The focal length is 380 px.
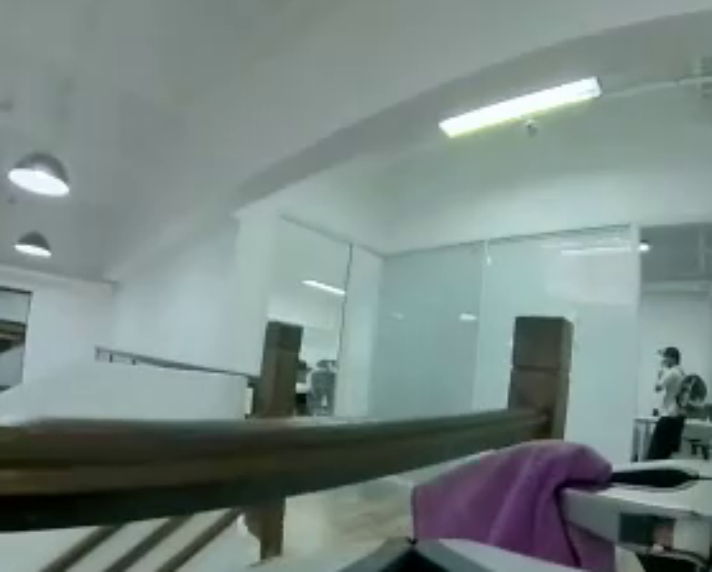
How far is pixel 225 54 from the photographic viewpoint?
301.2cm

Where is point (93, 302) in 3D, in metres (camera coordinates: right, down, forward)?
(-4.326, 0.147, 5.810)

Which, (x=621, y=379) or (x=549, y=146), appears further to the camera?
(x=549, y=146)

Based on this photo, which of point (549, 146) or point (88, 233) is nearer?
point (549, 146)

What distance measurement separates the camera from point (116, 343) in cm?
544.7

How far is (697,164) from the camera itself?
2.121 m

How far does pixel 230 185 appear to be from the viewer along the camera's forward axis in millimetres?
2471

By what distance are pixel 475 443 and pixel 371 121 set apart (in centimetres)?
143.6

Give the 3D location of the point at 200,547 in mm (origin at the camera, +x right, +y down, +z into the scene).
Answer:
(-756, 1177, 1479)

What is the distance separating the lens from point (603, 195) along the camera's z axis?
2589 mm

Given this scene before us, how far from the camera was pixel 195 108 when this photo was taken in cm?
356.7

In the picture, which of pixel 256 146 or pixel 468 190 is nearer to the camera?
pixel 256 146

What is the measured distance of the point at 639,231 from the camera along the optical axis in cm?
238.1

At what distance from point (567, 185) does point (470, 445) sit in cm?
285.6

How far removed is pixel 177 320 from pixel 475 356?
2.791 metres

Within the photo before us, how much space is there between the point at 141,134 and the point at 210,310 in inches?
98.02

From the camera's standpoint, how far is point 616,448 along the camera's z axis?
2.118 m
